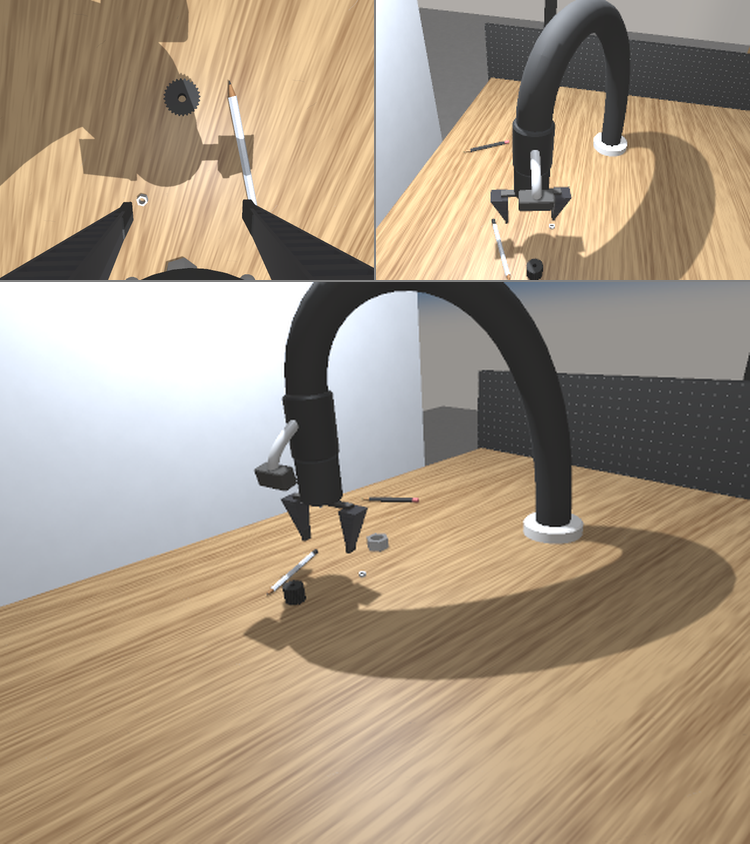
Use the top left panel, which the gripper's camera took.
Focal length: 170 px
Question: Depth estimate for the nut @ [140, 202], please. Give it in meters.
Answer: 0.170 meters.

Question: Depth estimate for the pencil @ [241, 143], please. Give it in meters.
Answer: 0.157 meters.

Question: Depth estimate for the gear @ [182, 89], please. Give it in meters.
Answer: 0.131 meters.

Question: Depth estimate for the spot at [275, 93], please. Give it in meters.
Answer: 0.157 meters.

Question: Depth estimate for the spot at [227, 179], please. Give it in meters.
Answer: 0.171 meters.

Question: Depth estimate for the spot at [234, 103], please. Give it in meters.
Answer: 0.150 meters.

